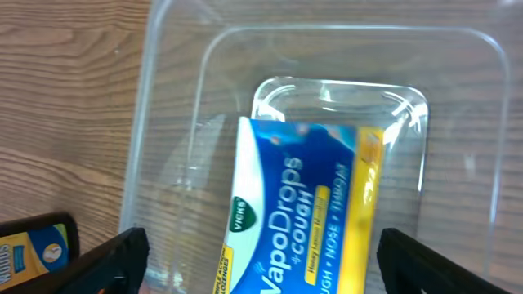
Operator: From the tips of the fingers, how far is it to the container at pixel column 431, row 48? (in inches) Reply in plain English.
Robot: Distance from the claw tips to the container at pixel column 431, row 48 is estimated at 6.1 inches.
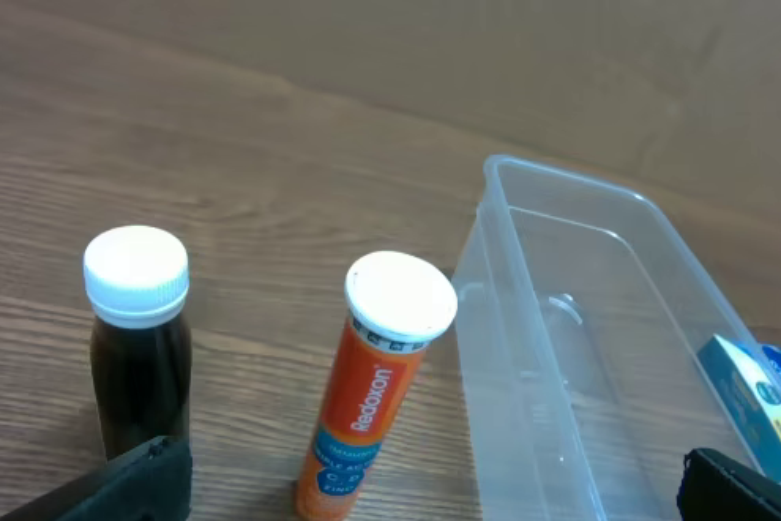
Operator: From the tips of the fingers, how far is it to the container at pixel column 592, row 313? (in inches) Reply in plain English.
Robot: Distance from the claw tips to the container at pixel column 592, row 313 is estimated at 13.2 inches.
